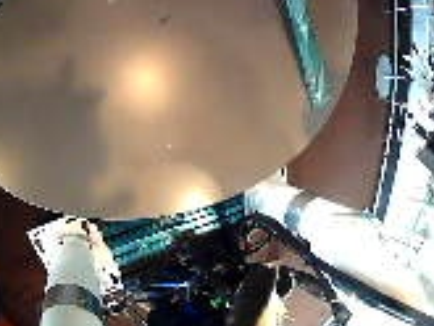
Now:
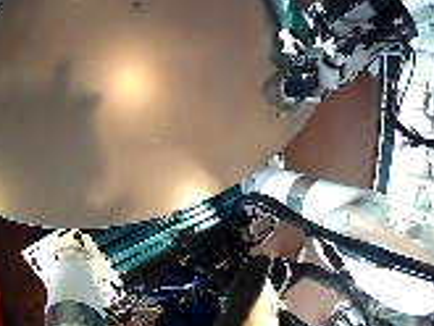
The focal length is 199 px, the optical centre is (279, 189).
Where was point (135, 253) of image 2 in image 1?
[135, 248]
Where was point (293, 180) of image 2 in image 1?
[293, 194]
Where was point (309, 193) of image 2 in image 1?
[307, 207]
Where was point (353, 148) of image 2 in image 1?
[355, 170]
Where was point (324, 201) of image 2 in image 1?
[321, 222]
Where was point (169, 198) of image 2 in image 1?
[174, 200]
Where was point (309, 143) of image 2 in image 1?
[312, 161]
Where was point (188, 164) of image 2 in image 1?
[194, 169]
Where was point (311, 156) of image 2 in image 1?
[313, 174]
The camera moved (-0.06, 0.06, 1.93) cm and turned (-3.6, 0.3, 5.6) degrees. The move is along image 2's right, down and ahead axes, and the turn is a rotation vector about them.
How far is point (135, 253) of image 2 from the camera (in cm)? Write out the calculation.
Same point in image 1: (135, 248)
Lens distortion: too large to triangulate
Estimated depth ≈ 31.4 cm
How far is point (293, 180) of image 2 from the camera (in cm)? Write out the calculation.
Same point in image 1: (293, 194)
Lens distortion: small
Without the rotation = (293, 194) rotated by (3.6, -0.3, -5.6) degrees = (292, 180)
Parallax in x = 292 - 293 = -1 px, too small to triangulate
Estimated depth ≈ 39.9 cm
